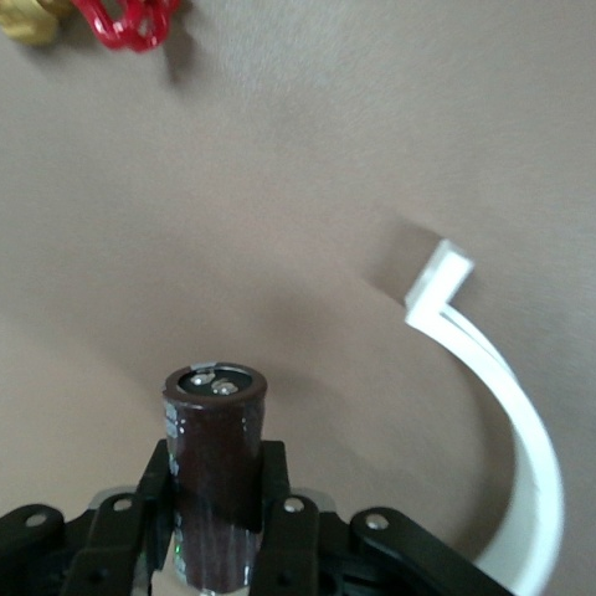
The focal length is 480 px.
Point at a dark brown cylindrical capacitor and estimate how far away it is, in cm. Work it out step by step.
Location: (215, 452)
Edge pixels: (171, 479), (262, 479)
Apparent size = 262 - 171 = 91 px
Physical size: about 2.6 cm
Distance = focal length * physical size / apparent size = 480 * 2.6 / 91 = 13.7 cm
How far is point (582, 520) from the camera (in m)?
0.175
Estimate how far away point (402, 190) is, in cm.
16.3
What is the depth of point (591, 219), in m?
0.151
